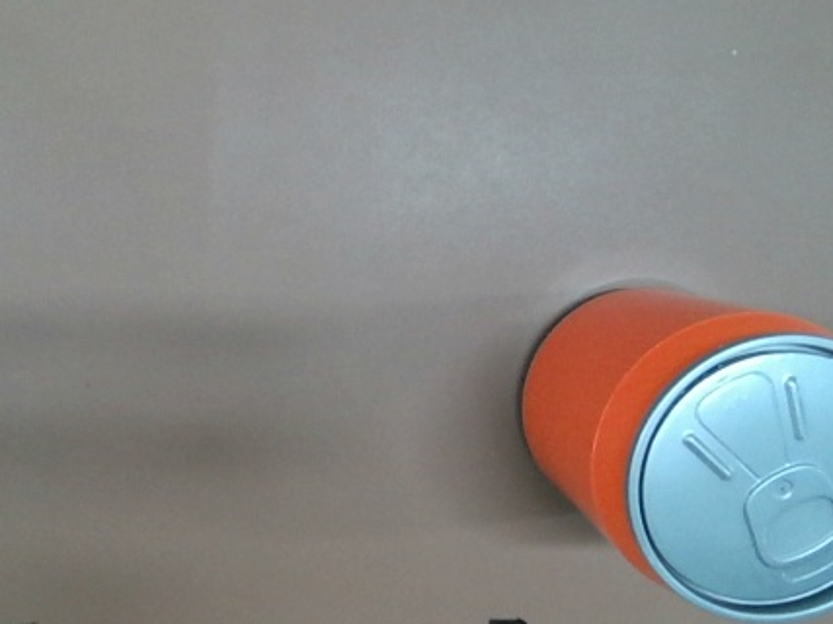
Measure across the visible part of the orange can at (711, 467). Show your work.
Physical span ≈ 16.1 cm
Endpoints: (649, 573), (799, 318)
Span in pixels = √((799 - 649)² + (573 - 318)²) = 296 px
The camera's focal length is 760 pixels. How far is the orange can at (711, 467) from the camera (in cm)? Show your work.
Depth = focal length · physical span / span in pixels = 760 · 16.1 / 296 = 41.3 cm
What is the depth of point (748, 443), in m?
0.40
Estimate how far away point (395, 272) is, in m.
0.59
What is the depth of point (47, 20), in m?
0.57
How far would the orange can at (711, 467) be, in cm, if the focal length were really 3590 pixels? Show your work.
Depth = focal length · physical span / span in pixels = 3590 · 16.1 / 296 = 195.3 cm
